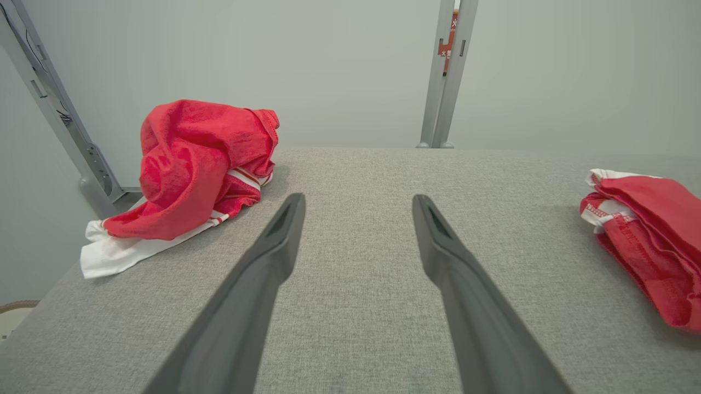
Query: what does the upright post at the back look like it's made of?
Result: It looks like grey metal.
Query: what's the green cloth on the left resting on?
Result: The cloth on the left is red and white, not green, and it's resting on a grey, fabric-like surface.
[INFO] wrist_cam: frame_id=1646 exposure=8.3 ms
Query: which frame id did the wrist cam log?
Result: The logged frame id is 1646.
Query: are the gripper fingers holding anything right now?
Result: No, there's nothing between the fingers.
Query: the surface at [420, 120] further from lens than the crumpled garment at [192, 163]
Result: Yes.
